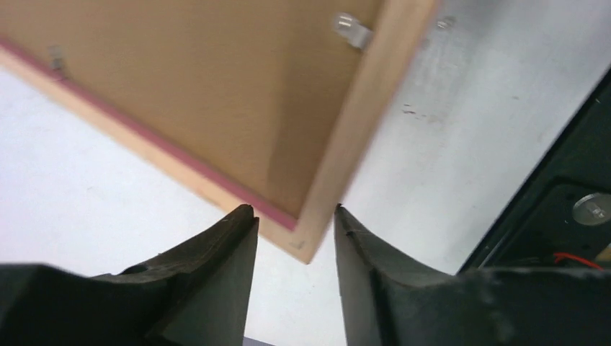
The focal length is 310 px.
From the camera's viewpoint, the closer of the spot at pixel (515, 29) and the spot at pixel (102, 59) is the spot at pixel (515, 29).
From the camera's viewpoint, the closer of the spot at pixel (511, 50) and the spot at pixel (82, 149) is the spot at pixel (511, 50).
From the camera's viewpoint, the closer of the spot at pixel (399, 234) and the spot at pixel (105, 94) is the spot at pixel (105, 94).
